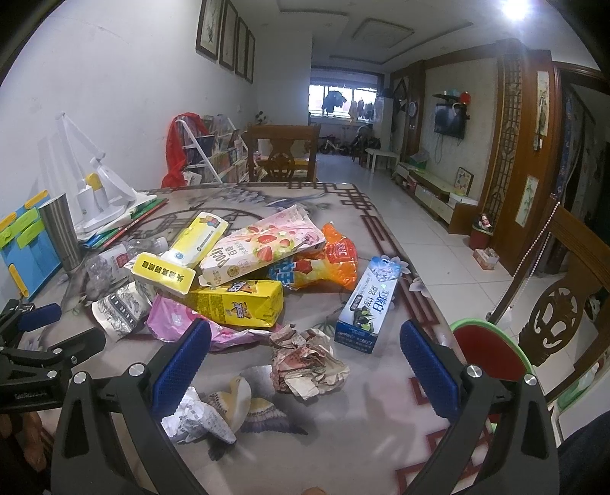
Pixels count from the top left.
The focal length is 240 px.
Q1. Is the surface at x=391, y=84 less than 30 feet out from the lens?
A1. yes

Q2. What's the distance to the surface at x=232, y=244 from the camera position (feet)? A rough figure will do. Just the number.
A2. 1

Q3. Tell me how far into the scene the surface at x=300, y=162 sits, measured from the camera. Use feet. A rough figure will do. Just the number.
A3. 7

Q4. Which is at a greater distance from the camera, the surface at x=142, y=353 or the surface at x=432, y=149?
A4. surface at x=432, y=149

Q5. What's the distance from my viewpoint to the surface at x=210, y=157 (feet)? A rough figure will do. Just the number.
A5. 4

Q6. How much distance separates the camera from the surface at x=377, y=220 (feet)? A rough figure will do. Just the number.
A6. 2

